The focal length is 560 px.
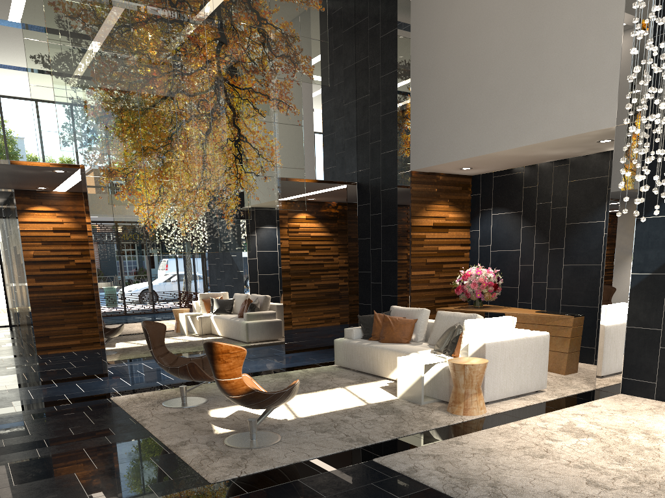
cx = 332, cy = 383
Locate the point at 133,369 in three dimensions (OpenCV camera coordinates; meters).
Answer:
(-2.85, -0.20, 8.01)

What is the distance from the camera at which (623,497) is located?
355cm

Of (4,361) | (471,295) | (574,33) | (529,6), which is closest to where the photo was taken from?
(574,33)

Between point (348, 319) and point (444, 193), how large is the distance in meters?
5.04

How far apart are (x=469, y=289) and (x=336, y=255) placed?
528cm

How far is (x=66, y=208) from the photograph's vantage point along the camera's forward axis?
9.78 m

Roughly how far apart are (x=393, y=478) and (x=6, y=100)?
21.3ft

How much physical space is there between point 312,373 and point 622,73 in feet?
15.9

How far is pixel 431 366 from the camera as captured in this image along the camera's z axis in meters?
5.99

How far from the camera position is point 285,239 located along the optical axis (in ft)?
40.0

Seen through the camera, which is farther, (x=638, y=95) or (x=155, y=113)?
(x=155, y=113)

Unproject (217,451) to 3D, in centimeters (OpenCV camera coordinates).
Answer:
(-94, 56, 459)

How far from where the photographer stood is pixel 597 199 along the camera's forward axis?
24.3ft

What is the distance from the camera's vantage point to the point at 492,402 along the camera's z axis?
233 inches

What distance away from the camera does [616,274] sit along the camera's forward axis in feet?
19.7

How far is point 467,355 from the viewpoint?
19.5 ft

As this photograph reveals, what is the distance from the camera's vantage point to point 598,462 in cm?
415

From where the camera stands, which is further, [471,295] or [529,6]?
[471,295]

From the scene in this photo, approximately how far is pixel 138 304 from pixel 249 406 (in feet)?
13.3

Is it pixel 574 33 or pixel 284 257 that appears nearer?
pixel 574 33

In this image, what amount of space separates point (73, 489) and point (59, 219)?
745 centimetres

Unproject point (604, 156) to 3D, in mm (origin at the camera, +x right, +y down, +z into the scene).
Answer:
(3516, -2931, 7227)

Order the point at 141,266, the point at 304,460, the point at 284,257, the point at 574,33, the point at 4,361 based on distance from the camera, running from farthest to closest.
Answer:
the point at 284,257 → the point at 4,361 → the point at 141,266 → the point at 574,33 → the point at 304,460
